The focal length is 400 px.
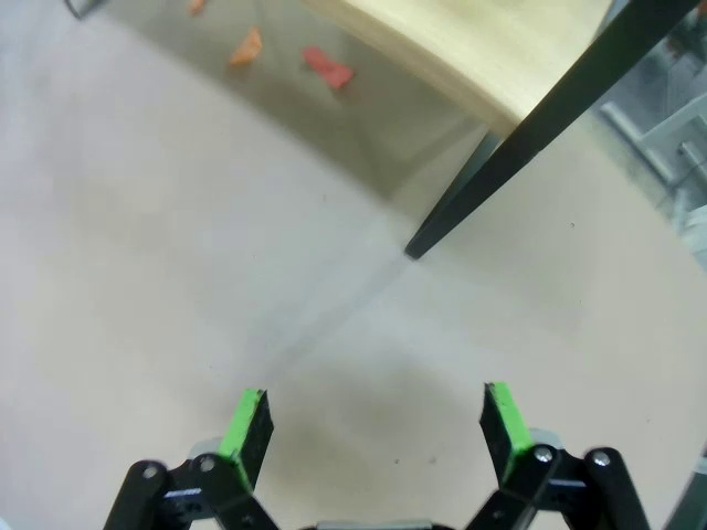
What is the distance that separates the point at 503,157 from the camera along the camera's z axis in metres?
0.131

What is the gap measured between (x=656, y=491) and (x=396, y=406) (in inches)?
11.80

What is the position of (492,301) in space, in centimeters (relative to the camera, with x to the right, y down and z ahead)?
(10.1, 2.0, 27.7)

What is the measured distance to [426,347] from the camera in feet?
0.877

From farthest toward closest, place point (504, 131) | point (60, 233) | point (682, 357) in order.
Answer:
1. point (682, 357)
2. point (60, 233)
3. point (504, 131)

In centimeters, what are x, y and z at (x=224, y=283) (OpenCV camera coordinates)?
(-8.6, 0.6, 26.0)

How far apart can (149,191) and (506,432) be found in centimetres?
27.3

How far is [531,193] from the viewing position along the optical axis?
0.971 feet

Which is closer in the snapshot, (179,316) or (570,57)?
(570,57)

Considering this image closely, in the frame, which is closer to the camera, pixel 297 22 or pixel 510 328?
pixel 510 328

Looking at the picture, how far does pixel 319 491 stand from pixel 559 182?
12.02 inches

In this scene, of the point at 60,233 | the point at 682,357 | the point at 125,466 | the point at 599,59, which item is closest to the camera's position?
the point at 599,59

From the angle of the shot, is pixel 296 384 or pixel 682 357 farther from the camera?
pixel 682 357

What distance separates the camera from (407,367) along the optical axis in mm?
264

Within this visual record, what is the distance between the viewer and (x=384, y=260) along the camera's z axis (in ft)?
0.899

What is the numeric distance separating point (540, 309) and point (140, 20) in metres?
0.438

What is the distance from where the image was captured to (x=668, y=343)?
0.291 meters

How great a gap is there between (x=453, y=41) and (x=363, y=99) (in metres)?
0.184

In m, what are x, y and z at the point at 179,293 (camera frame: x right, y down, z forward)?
(-0.118, 0.013, 0.255)

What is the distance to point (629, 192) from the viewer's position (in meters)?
0.311

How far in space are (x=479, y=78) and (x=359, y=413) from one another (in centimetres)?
21.3

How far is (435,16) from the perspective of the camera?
12.1cm

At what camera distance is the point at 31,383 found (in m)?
0.230
